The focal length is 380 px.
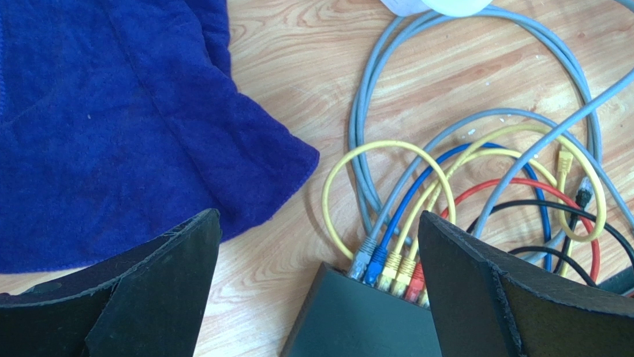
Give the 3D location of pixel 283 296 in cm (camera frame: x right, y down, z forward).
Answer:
(-3.1, 10.9, 34.6)

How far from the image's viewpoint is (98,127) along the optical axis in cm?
31.3

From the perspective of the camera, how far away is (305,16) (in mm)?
354

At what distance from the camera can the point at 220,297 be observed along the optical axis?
336mm

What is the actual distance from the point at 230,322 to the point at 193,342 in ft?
0.769

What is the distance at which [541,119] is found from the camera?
0.368 meters

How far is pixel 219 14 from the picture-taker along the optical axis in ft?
1.070

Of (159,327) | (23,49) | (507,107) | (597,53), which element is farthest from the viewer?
(597,53)

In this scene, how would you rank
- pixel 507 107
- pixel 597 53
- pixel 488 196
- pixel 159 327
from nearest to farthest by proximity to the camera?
pixel 159 327 → pixel 507 107 → pixel 488 196 → pixel 597 53

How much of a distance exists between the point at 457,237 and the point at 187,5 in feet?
0.999

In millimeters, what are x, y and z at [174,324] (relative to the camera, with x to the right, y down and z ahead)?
(-40, 41, 105)

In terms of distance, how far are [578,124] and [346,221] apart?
0.282 meters

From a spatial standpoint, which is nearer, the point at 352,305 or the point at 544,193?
the point at 352,305

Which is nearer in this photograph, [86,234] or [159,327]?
[159,327]

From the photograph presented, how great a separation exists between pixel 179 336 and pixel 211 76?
234 mm

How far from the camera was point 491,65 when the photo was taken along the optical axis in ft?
1.275

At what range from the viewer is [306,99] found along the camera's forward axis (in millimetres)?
353

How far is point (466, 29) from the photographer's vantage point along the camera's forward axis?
38.4 centimetres

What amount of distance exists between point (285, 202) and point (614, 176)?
37.1cm

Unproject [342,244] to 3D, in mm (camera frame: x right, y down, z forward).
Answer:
(23, 59, 337)

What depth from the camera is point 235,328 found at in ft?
1.109

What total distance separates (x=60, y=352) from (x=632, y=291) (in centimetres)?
54.3

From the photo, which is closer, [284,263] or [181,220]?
[181,220]
